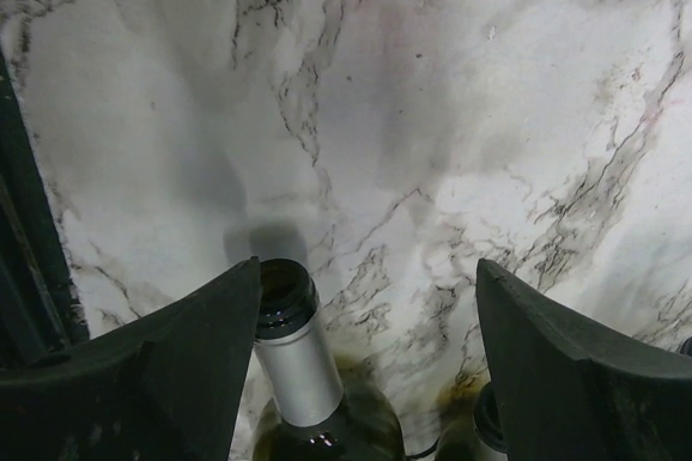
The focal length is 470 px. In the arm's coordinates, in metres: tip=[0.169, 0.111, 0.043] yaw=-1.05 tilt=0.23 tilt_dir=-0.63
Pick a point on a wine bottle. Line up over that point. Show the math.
Wine bottle: at (328, 432)
Spot straight below the gripper: (352, 201)
Offset right in the picture ~ -0.024 m
Offset up in the picture ~ -0.082 m
Picture right, in the arm's axes = (cos(yaw), sin(yaw)) = (cos(-1.05), sin(-1.05)) = (0.498, -0.867)
Picture up, in the arm's axes = (-sin(yaw), cos(yaw)) = (0.867, 0.498)
Move = offset right * picture right + offset up * picture up = -0.024 * (0.498, -0.867) + (-0.082) * (0.867, 0.498) = (-0.083, -0.020) m
Target = tip + move = (0.169, 0.111) + (-0.083, -0.020) = (0.086, 0.091) m
Distance to move = sqrt((-0.083)**2 + (-0.020)**2) = 0.085 m
Lined up before the move (within 0.02 m)? 0.085 >= 0.02, so no
